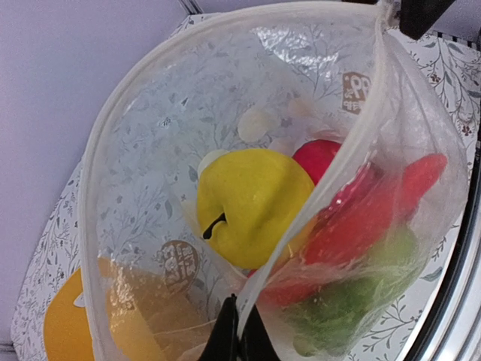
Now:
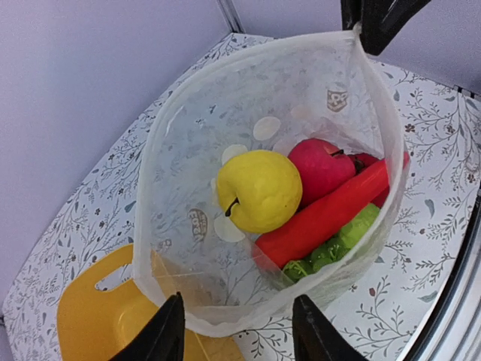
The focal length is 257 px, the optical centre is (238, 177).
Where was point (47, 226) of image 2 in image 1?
[36, 246]
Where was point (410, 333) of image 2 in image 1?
[415, 319]
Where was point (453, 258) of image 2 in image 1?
[457, 226]
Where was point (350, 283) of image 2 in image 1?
hidden
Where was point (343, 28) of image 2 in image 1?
moved
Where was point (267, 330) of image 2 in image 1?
hidden
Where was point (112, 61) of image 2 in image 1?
[67, 68]
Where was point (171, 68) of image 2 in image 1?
[130, 62]
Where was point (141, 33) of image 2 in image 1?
[92, 33]
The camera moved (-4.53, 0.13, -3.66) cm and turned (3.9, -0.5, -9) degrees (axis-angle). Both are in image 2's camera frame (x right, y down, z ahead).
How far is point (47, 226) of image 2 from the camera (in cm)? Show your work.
In image 1: (36, 246)
Lens distortion: too large to triangulate
Depth ≈ 54.6 cm
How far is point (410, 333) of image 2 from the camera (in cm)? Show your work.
In image 1: (415, 319)
Lens distortion: too large to triangulate
Depth ≈ 21.5 cm
